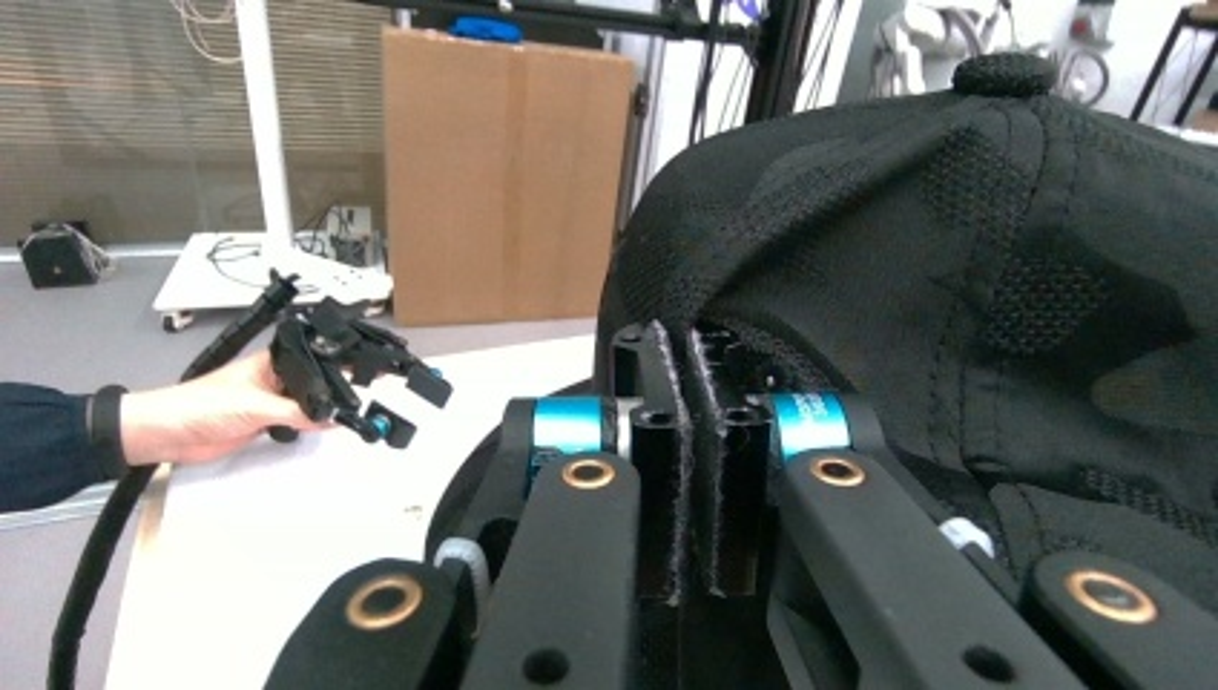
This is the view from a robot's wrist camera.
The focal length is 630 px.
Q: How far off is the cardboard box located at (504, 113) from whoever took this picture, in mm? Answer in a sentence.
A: The distance between the lens and the cardboard box located at (504, 113) is 1826 millimetres.
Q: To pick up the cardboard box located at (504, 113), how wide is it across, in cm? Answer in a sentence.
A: The physical width of the cardboard box located at (504, 113) comes out to 72.1 centimetres.
